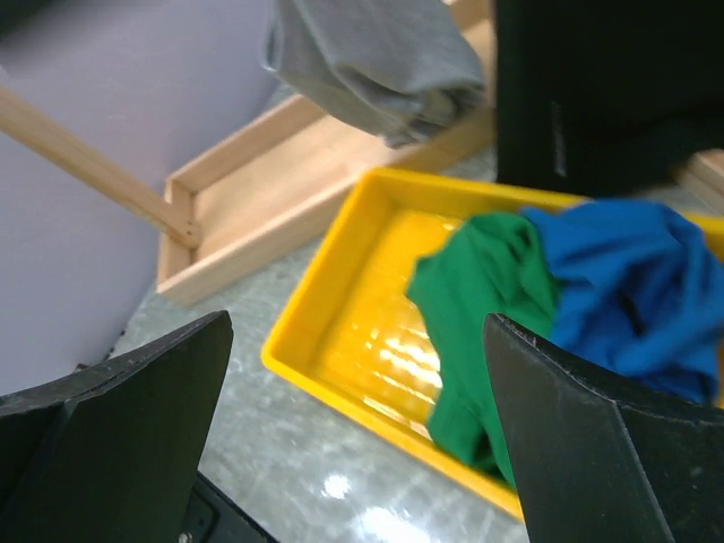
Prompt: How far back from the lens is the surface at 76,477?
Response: 73 millimeters

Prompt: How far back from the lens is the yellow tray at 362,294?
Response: 501 millimeters

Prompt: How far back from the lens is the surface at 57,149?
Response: 508 millimeters

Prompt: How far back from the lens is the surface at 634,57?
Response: 305 millimeters

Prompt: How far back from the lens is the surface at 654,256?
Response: 284 millimeters

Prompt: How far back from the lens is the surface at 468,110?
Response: 480 millimeters

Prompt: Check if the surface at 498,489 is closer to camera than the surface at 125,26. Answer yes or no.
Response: yes

